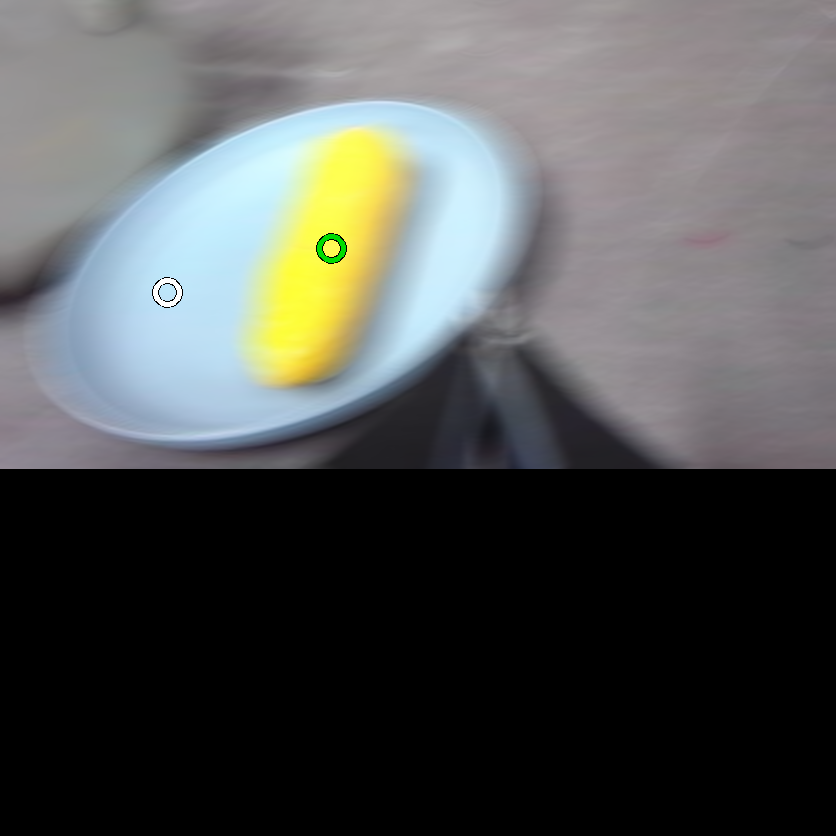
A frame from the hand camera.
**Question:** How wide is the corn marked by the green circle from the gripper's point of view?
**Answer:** about 4.0 centimetres

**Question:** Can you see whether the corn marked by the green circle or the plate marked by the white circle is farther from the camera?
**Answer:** the plate

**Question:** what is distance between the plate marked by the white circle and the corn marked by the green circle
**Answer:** about 9.5 centimetres

